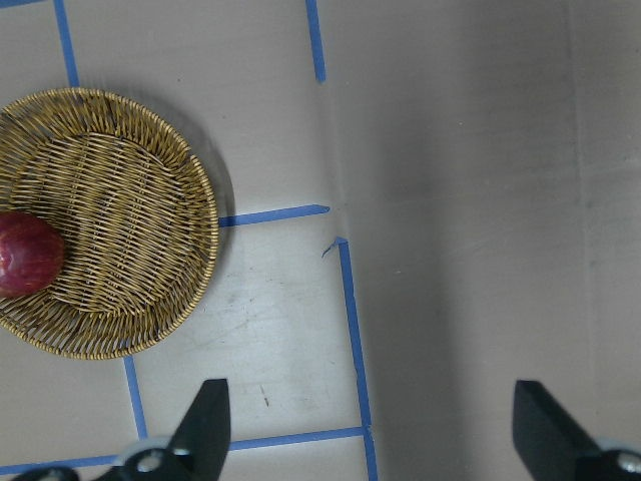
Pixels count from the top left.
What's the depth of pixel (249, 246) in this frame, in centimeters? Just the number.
46.4

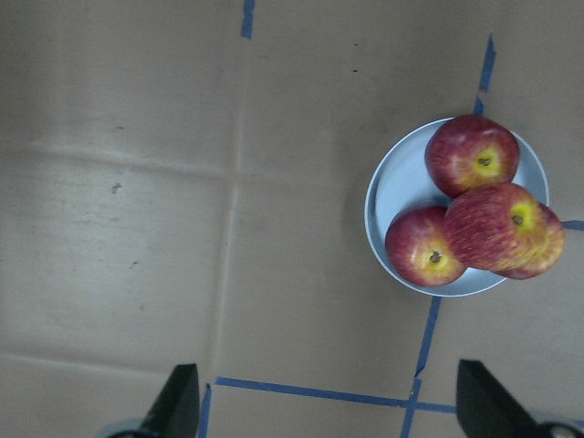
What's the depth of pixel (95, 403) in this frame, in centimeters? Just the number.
48.8

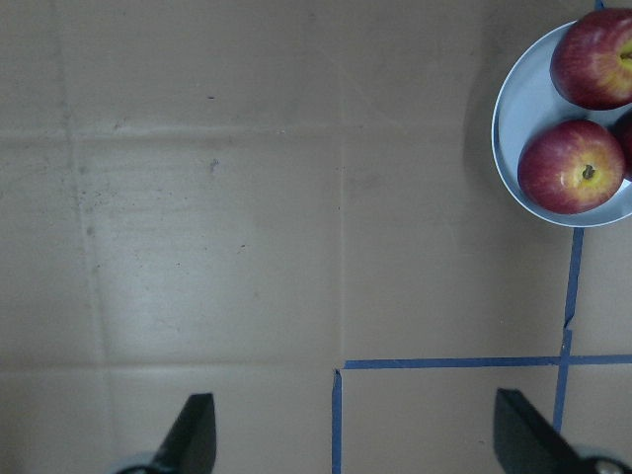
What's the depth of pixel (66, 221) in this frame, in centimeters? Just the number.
43.9

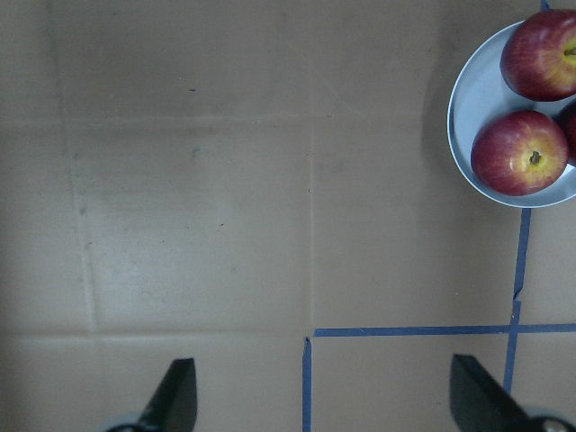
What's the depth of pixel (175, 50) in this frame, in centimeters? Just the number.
41.0

